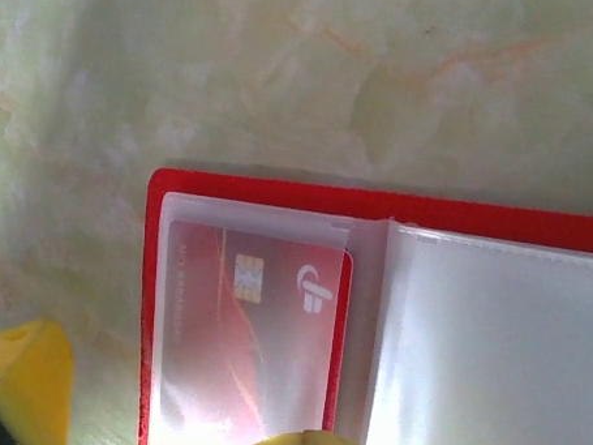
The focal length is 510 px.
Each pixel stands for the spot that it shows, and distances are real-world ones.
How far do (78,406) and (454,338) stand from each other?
141 mm

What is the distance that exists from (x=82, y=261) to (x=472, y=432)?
135 mm

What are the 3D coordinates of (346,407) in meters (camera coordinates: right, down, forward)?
(0.012, 0.045, 0.119)

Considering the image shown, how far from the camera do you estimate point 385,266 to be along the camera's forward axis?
0.372ft

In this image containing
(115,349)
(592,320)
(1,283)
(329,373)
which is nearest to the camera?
(592,320)

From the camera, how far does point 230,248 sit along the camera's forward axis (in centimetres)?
13.7

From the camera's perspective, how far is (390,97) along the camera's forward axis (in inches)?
4.45

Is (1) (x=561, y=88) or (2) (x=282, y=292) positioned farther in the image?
(2) (x=282, y=292)

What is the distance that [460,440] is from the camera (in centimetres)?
10.5

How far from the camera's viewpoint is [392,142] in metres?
0.113

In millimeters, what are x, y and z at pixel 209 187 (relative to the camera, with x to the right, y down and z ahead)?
(-24, -10, 141)

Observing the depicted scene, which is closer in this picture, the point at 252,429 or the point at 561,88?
the point at 561,88

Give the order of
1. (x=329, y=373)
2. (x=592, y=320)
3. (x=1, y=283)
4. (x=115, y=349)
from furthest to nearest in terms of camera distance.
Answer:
(x=1, y=283) → (x=115, y=349) → (x=329, y=373) → (x=592, y=320)

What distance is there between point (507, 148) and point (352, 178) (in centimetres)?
3.4

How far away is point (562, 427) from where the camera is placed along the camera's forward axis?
3.72 inches

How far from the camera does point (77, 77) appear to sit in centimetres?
17.3

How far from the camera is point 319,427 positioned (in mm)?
123

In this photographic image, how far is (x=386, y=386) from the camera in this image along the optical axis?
11.4 centimetres

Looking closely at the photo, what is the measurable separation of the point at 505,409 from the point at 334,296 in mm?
44

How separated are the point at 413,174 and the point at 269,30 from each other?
0.174ft

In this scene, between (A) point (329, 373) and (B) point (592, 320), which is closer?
(B) point (592, 320)

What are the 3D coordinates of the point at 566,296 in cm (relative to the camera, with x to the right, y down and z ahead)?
(5.1, 1.4, 9.4)
